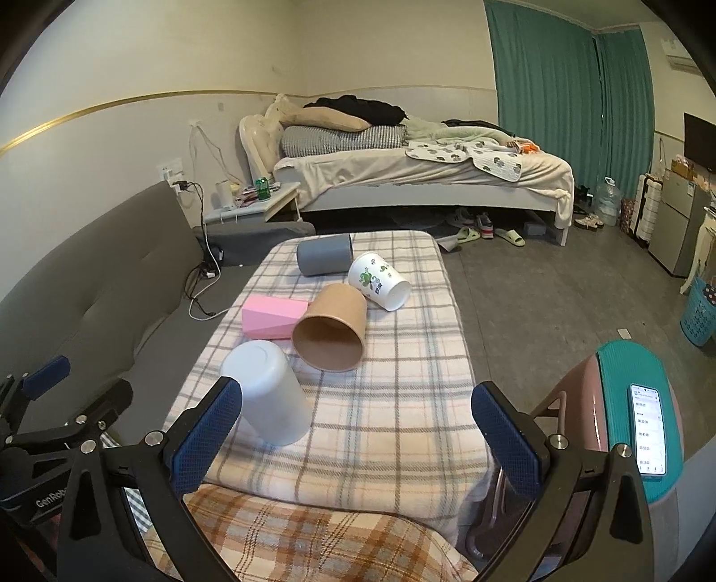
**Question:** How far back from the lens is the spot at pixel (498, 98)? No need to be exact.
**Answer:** About 2.11m from the camera.

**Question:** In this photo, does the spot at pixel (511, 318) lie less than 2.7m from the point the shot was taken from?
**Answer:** yes

